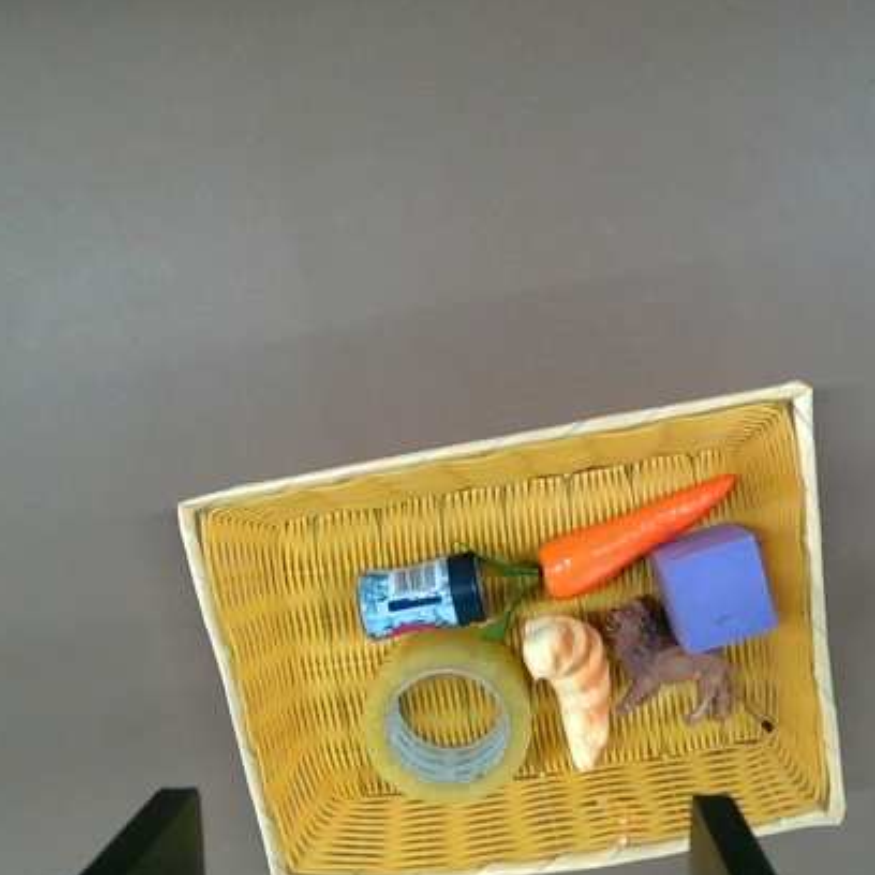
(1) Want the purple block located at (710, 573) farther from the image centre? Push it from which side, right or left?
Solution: left
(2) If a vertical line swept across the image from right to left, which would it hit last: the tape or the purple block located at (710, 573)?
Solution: the tape
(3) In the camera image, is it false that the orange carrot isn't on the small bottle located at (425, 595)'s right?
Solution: yes
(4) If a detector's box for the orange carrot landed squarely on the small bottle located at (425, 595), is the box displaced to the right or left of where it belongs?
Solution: left
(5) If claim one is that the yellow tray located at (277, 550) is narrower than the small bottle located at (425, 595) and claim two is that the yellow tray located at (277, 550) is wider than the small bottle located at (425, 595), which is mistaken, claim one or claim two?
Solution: claim one
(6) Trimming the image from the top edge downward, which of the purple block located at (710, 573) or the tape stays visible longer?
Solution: the tape
